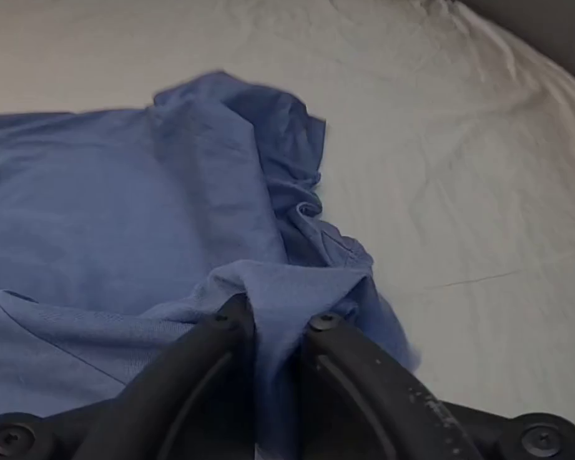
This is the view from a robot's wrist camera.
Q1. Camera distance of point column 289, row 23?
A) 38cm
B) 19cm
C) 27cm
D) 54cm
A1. D) 54cm

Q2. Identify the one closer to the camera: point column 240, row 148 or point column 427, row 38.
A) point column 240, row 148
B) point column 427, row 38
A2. A) point column 240, row 148

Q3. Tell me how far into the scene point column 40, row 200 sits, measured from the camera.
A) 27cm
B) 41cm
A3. A) 27cm

